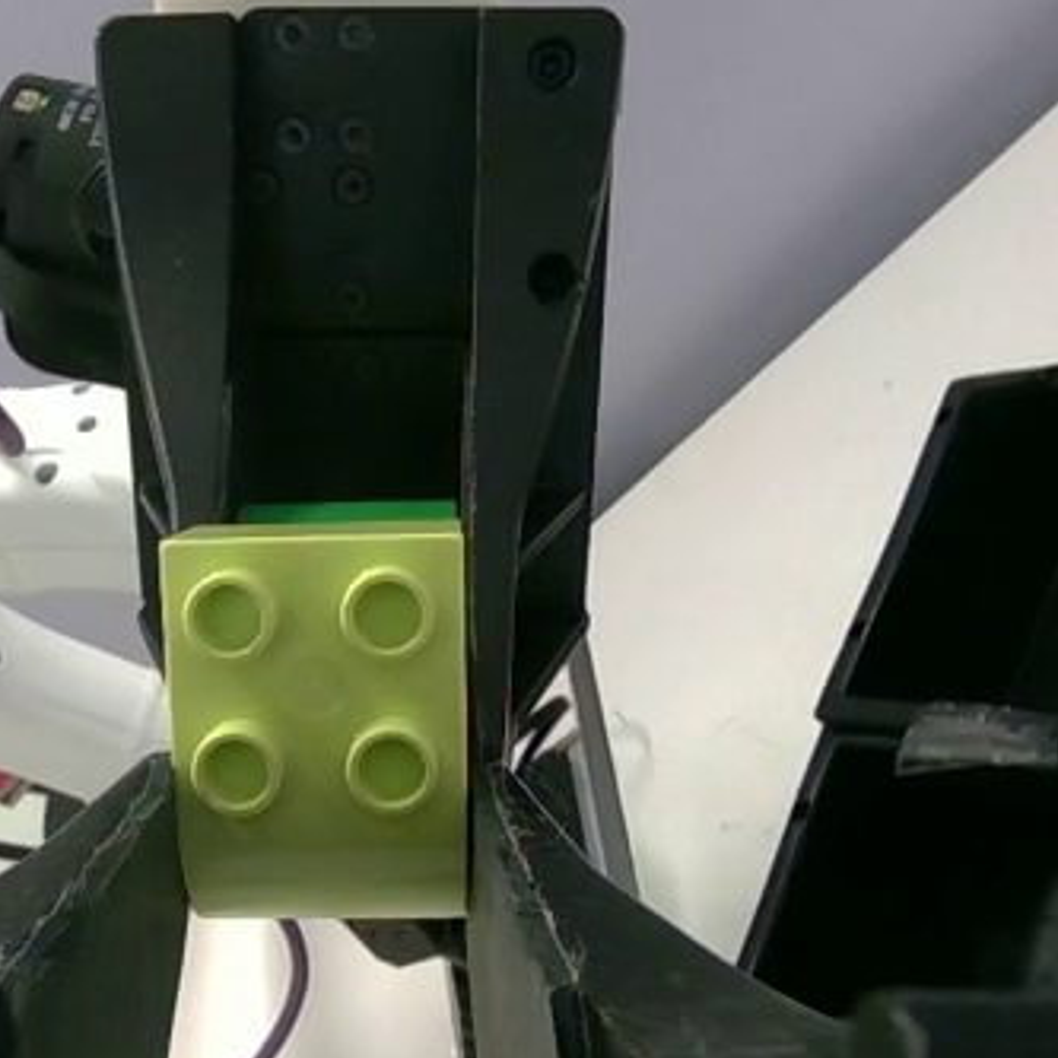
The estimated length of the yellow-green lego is 4.5cm.
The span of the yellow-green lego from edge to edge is 3.1cm.
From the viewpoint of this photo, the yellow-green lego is 13.3cm away.
